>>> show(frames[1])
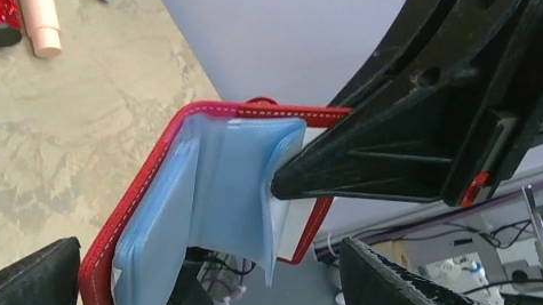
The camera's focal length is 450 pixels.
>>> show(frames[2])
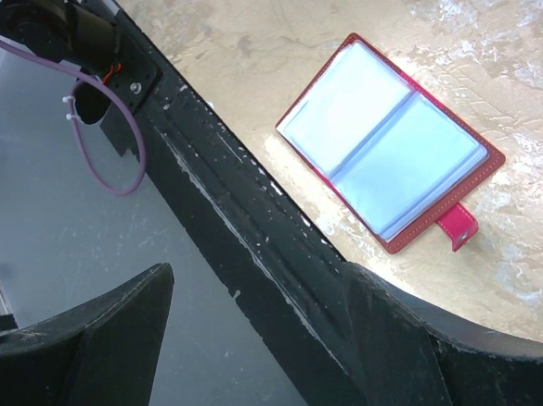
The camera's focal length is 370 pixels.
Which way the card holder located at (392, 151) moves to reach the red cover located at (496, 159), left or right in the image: right.
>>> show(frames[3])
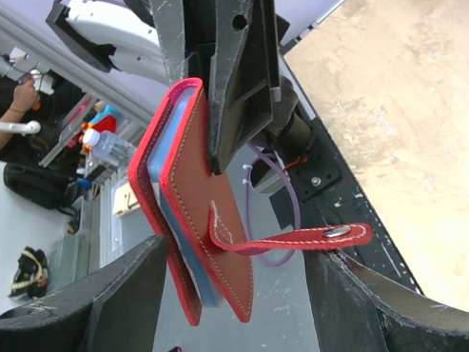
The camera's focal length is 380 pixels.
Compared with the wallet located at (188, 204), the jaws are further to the right in the image.
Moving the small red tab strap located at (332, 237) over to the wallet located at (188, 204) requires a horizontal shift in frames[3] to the left.
